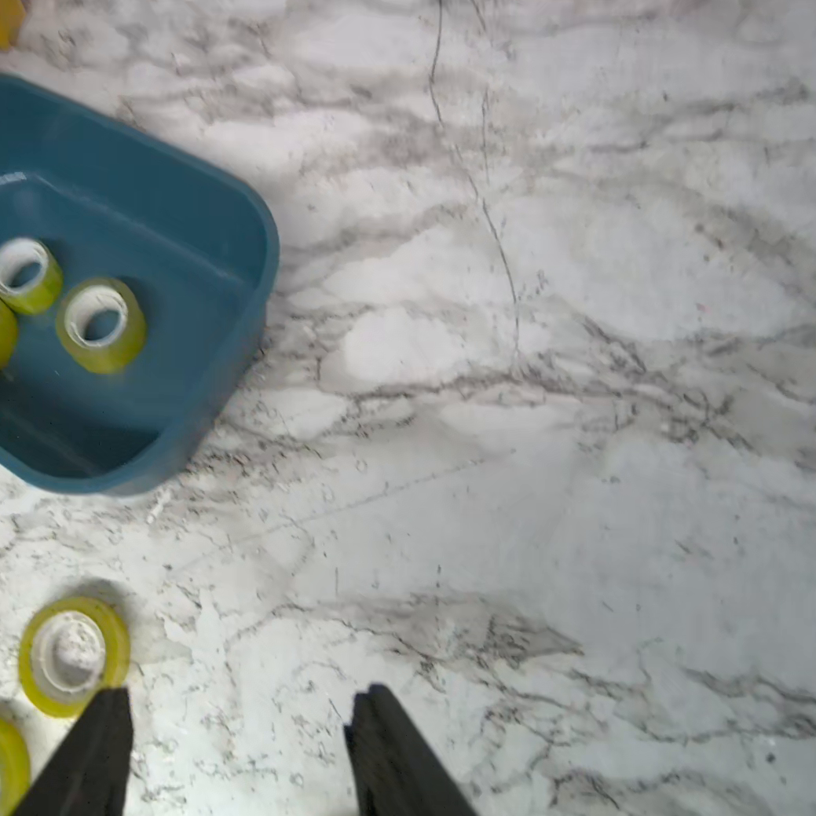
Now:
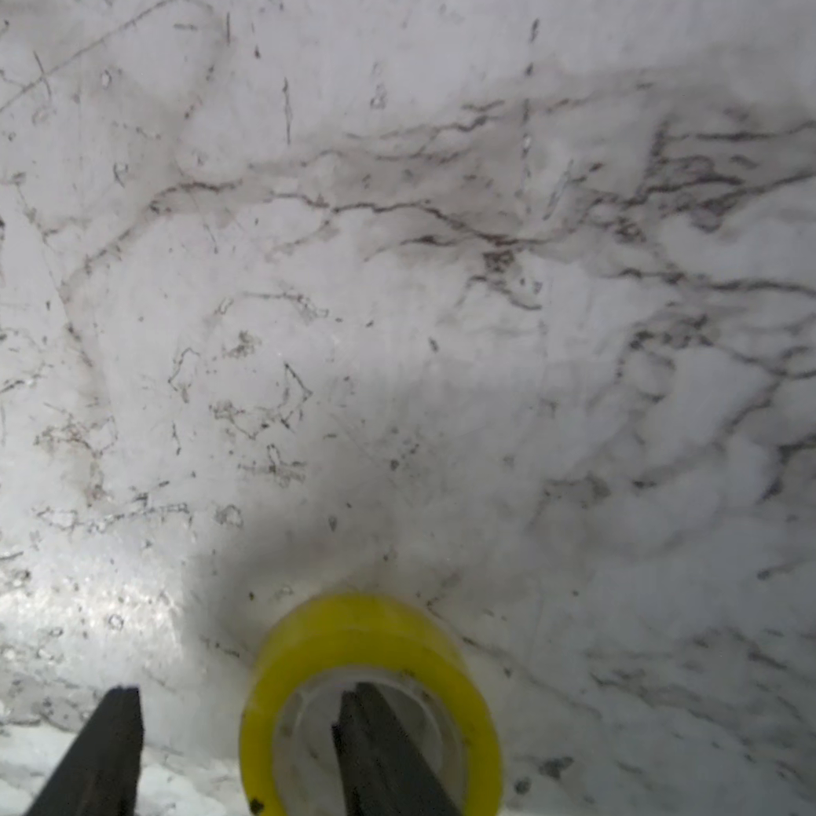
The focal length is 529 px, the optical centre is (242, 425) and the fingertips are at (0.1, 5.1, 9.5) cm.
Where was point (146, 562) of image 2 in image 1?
[251, 801]
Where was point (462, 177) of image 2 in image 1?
[410, 625]
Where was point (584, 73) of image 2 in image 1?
[459, 590]
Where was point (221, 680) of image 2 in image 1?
out of view
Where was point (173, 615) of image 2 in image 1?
out of view
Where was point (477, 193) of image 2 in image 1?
[417, 633]
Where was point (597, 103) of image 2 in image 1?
[465, 604]
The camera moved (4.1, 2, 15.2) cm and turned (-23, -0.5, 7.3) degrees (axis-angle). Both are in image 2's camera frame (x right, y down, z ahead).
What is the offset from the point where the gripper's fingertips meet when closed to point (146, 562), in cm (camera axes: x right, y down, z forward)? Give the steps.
Same point in image 1: (251, 801)
Lens distortion: small
Corrected for the turn = (251, 801) rotated by (23, 0.5, -7.3) degrees = (281, 538)
Shift in x = 281 - 146 = 135 px
Pixels from centre = 281 - 242 = 39 px
Depth = (focal length × move right - pixels from centre × move ahead) / shift = (529 × 4.1 - 39 × 15.2) / 135 = (2168.9 - 592.8) / 135 = 1576.1 / 135 = 11.7 cm
Right of the camera ≈ -2.1 cm
Down from the camera ≈ 2.8 cm
Offset = (right, down, depth) - fingertips = (-2.1, 2.8, 11.7) - (0.1, 5.1, 9.5) = (-2.2, -2.3, 2.2) cm
Between the fingers? no
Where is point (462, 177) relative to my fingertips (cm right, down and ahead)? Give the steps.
Same point in image 1: (410, 625)
Lens distortion: small, but non-square pixels can throw off triangulation
Depth by eye ≈ 10.6 cm
Right of the camera ≈ 4.4 cm
Down from the camera ≈ -4.7 cm
Offset = (right, down, depth) - fingertips = (4.4, -4.7, 10.6) - (0.1, 5.1, 9.5) = (4.3, -9.8, 1.1) cm
Between the fingers? no
